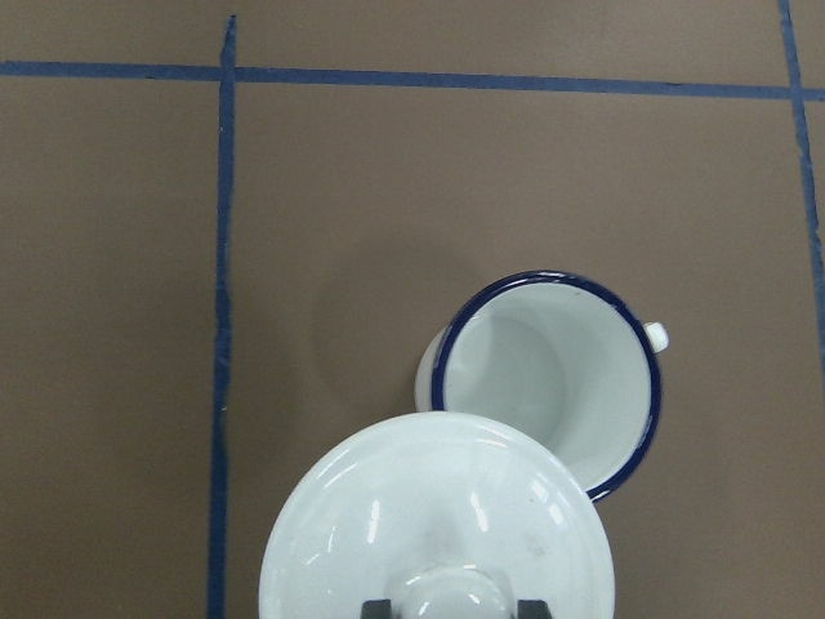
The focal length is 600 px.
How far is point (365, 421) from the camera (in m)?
0.36
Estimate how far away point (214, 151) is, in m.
0.37
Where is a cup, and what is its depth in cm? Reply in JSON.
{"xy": [545, 355], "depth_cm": 36.5}
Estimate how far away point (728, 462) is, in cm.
38.6
